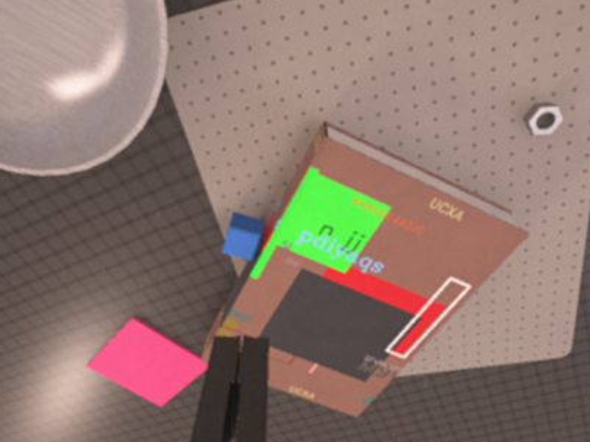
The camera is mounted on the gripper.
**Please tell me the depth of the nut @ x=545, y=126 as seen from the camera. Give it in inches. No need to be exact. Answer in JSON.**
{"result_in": 11}

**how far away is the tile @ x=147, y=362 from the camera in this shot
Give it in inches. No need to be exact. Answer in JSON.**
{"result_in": 15}

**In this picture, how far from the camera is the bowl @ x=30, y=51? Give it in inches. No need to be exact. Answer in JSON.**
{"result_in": 10}

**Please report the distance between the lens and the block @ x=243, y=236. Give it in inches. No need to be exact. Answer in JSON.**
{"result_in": 11}

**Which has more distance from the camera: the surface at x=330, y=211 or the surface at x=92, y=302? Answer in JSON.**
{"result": "surface at x=92, y=302"}

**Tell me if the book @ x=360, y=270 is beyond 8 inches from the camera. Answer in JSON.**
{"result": true}

